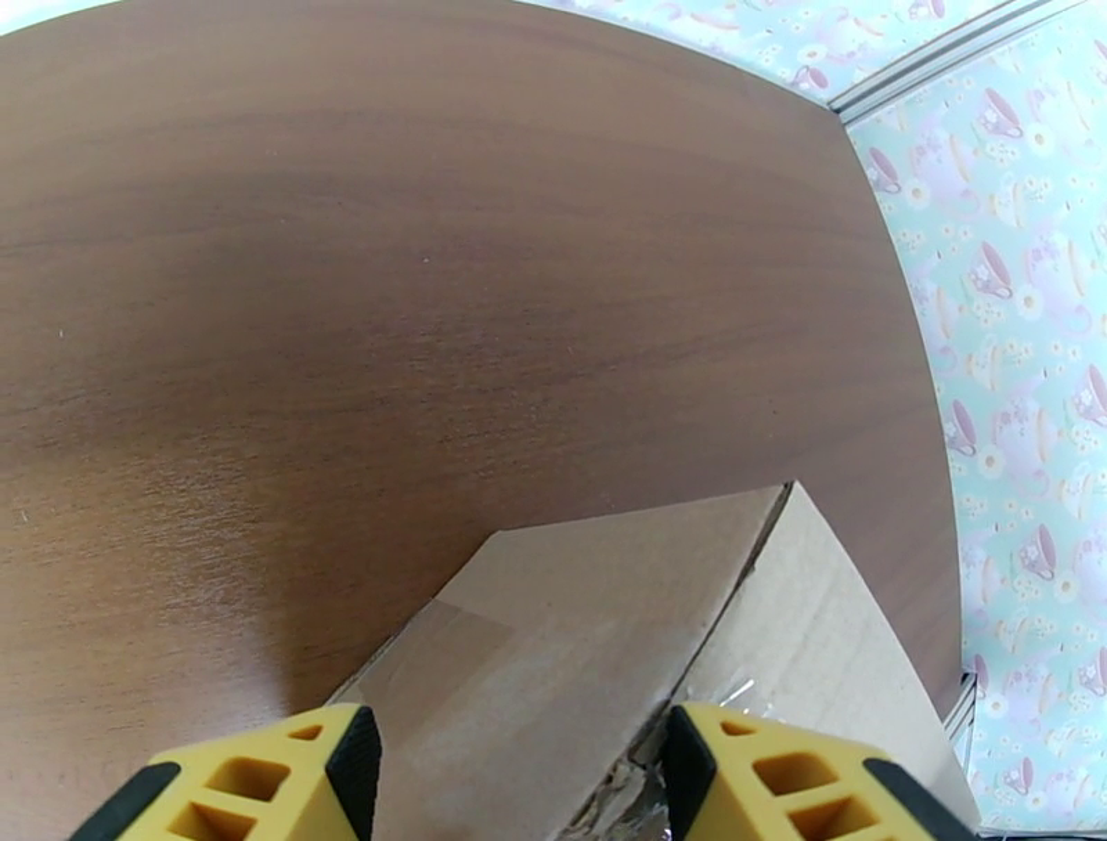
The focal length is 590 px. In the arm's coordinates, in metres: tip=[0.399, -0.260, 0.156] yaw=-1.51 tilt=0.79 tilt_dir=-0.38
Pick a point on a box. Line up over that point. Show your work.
Box: pixel (595, 623)
Spot straight below the gripper: (383, 627)
Offset right in the image ≈ 0.024 m
Offset up in the image ≈ 0.014 m
Image right, in the arm's axes = (cos(yaw), sin(yaw)) = (cos(-1.51), sin(-1.51)) = (0.061, -0.998)
Image up, in the arm's axes = (-sin(yaw), cos(yaw)) = (0.998, 0.061)
Move = offset right · image right + offset up · image up = 0.024 · (0.061, -0.998) + 0.014 · (0.998, 0.061) = (0.015, -0.023) m
Goal = tip + move = (0.399, -0.260) + (0.015, -0.023) = (0.414, -0.283) m
Length of the move = √(0.015² + (-0.023)²) = 0.027 m
Lined up before moving (within 0.02 m)? 0.027 ≥ 0.02, so no
